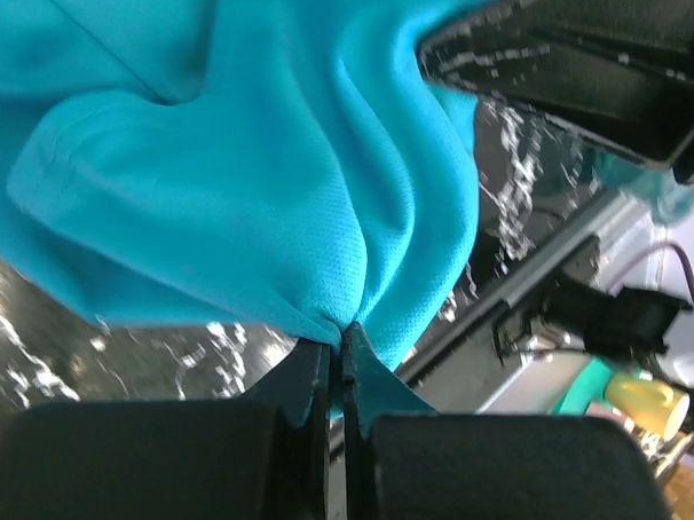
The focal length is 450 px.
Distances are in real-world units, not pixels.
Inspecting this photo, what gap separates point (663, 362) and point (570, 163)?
221mm

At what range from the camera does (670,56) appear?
120mm

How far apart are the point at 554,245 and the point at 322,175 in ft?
1.509

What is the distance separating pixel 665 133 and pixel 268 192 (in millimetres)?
118

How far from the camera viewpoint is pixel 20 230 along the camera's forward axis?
0.171 m

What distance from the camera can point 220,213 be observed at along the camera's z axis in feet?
0.447

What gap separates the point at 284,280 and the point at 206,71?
0.119 m

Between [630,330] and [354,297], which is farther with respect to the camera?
[630,330]

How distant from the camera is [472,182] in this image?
148 mm

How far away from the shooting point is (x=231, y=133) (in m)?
0.163

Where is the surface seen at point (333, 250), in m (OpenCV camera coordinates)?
(-0.004, -0.003, 0.124)

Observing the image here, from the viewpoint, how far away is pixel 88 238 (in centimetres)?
14.8

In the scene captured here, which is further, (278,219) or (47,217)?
(47,217)

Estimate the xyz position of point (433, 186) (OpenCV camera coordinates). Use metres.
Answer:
(0.028, -0.024, 0.145)

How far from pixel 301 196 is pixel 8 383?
0.213 meters

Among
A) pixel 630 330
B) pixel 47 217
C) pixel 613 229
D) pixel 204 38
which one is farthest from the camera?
pixel 613 229

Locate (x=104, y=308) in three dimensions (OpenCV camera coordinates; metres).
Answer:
(-0.098, 0.020, 0.178)

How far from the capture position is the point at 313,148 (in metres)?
0.146

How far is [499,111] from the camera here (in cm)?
39.2

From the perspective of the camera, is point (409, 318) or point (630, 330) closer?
point (409, 318)

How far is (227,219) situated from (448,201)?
70 mm

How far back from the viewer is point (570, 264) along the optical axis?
0.543 meters

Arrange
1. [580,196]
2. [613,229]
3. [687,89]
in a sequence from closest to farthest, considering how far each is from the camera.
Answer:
[687,89]
[580,196]
[613,229]
